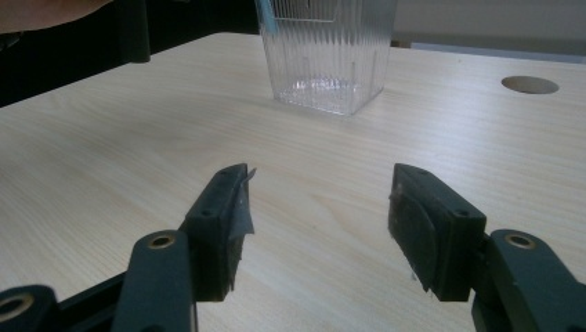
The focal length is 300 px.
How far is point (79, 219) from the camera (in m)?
0.207
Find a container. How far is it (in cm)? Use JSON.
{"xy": [326, 36], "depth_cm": 25.2}
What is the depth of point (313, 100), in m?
0.301
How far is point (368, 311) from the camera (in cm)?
14.0
